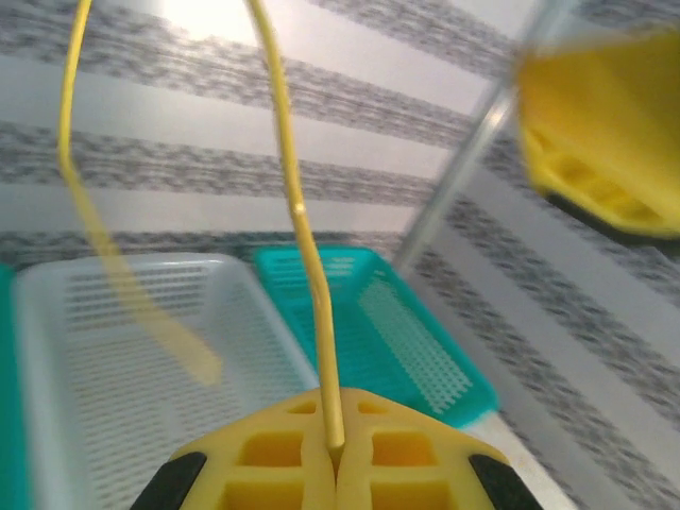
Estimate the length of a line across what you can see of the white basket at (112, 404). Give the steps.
Physical size ≈ 27.1 cm
Opposite edges: (25, 392), (307, 362)
Size in the image = √((307 − 25)² + (392 − 362)²) = 284 px
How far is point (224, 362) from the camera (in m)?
0.56
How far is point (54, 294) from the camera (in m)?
0.47
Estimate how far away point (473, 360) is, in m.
0.83
